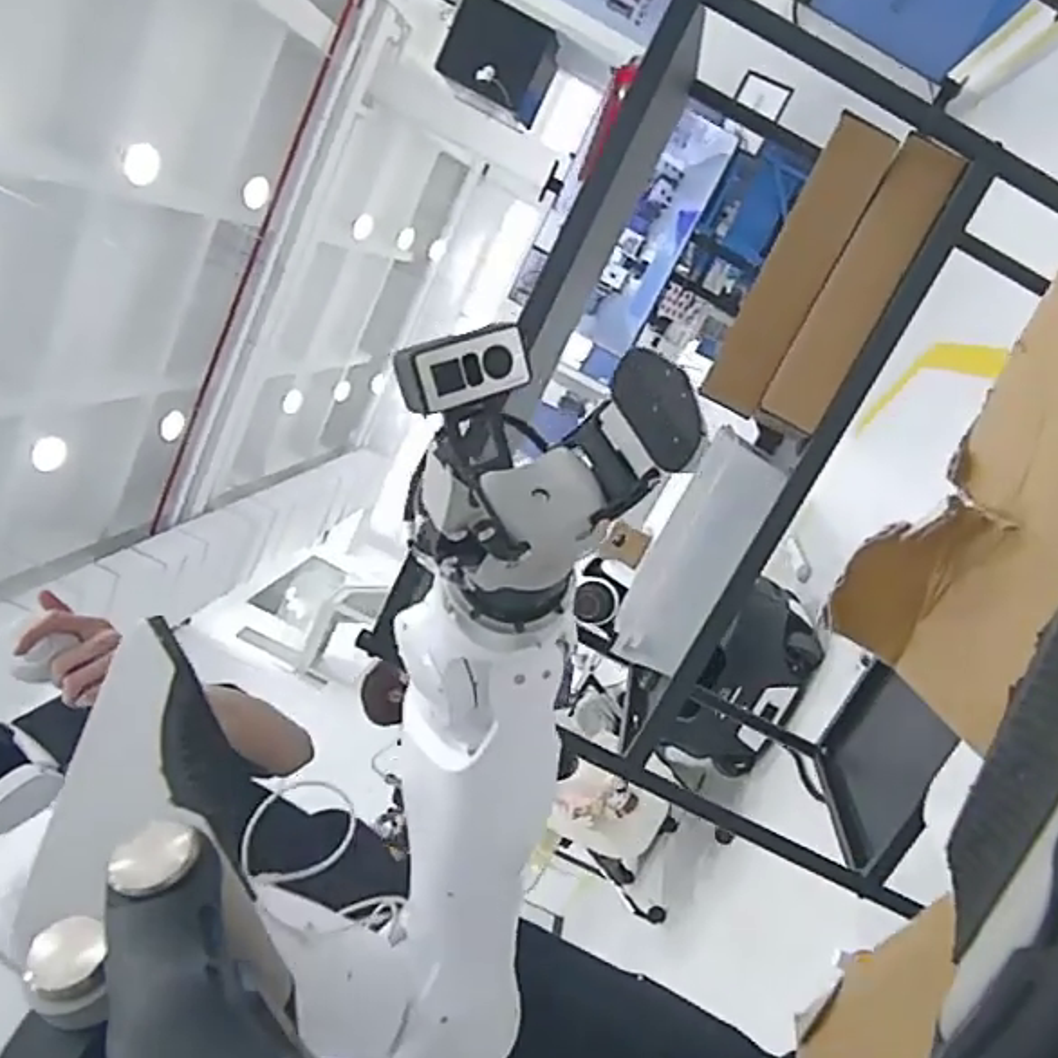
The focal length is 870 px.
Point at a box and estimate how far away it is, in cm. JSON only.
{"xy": [860, 154], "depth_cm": 87.0}
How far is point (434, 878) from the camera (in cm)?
54.5
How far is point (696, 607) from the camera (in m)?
1.006
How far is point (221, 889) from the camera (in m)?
0.080
